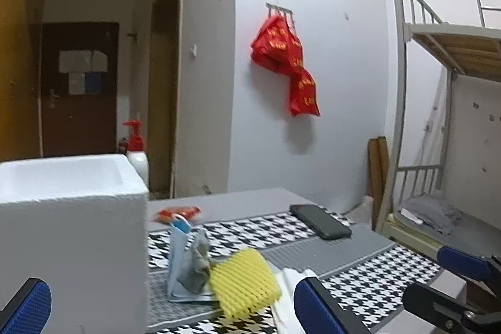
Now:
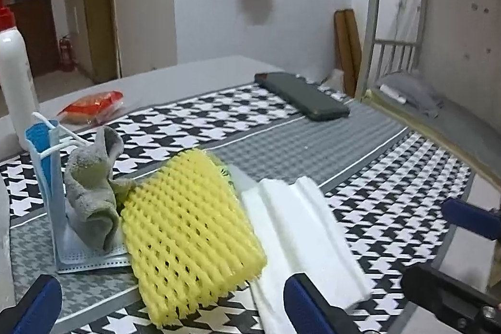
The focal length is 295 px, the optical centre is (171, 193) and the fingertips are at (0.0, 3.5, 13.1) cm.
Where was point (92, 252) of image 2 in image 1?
[190, 293]
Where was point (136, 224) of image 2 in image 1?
[219, 279]
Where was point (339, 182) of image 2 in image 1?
[332, 275]
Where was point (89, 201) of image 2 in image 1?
[203, 262]
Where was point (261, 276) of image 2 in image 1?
[279, 310]
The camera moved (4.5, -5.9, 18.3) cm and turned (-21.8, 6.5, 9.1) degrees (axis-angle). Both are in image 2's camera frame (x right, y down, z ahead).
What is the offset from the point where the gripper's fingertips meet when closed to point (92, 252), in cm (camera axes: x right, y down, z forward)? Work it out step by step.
Match in image 1: (190, 293)
Lens distortion: small
Without the rotation = (190, 293) rotated by (21.8, -6.5, -9.1) degrees = (162, 176)
Parallax in y = 176 - 252 = -76 px
Pixels from centre = 176 - 193 = -17 px
Depth = (focal length × move down - pixels from centre × move ahead) / parallax = (295 × (-5.9) - (-17) × 18.3) / (-76) = (-1740.5 - (-311.1)) / (-76) = -1429.4 / (-76) = 18.8 cm
Right of the camera ≈ -5.3 cm
Down from the camera ≈ 3.9 cm
From the fingertips = (right, down, depth) - fingertips = (-5.3, 3.9, 18.8) - (0.0, 3.5, 13.1) = (-5.3, 0.4, 5.7) cm
Would closing now pinch that exact spot? no
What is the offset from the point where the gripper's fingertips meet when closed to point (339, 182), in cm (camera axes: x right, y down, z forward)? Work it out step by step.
Match in image 1: (332, 275)
Lens distortion: too large to triangulate
Depth ≈ 24.9 cm
Right of the camera ≈ 16.1 cm
Down from the camera ≈ -1.1 cm
From the fingertips = (right, down, depth) - fingertips = (16.1, -1.1, 24.9) - (0.0, 3.5, 13.1) = (16.1, -4.6, 11.8) cm
Would closing now pinch that exact spot? no
